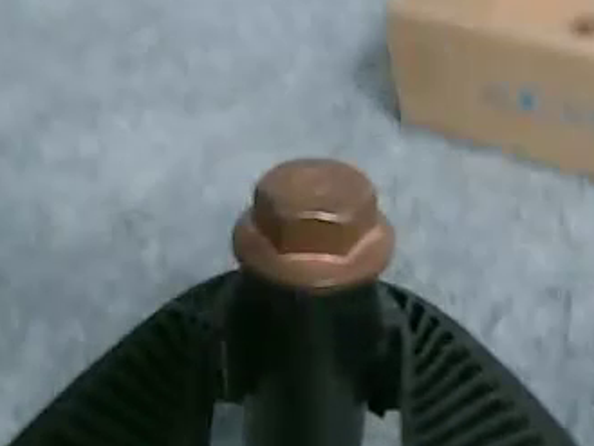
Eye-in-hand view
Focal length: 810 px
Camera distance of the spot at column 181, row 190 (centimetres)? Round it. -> 28 centimetres
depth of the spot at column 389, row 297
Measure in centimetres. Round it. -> 12 centimetres
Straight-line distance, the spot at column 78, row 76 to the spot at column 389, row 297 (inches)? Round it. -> 10 inches
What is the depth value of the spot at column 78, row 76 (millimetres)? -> 341 millimetres
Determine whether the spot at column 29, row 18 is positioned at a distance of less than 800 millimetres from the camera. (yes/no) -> yes
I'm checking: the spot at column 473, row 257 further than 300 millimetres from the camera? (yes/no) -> no
